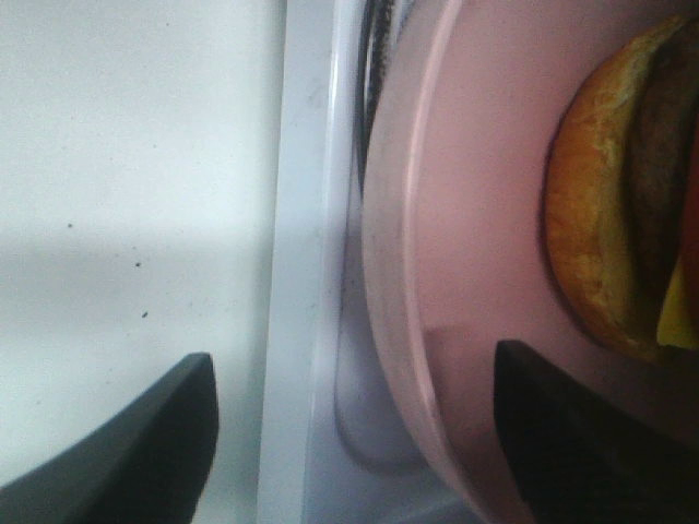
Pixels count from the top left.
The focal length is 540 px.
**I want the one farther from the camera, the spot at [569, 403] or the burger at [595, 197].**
burger at [595, 197]

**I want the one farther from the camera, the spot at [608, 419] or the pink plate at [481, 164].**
pink plate at [481, 164]

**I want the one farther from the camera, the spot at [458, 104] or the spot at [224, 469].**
spot at [224, 469]

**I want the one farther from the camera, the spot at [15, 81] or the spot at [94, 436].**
spot at [15, 81]

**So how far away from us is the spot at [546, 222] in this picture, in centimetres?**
18.0

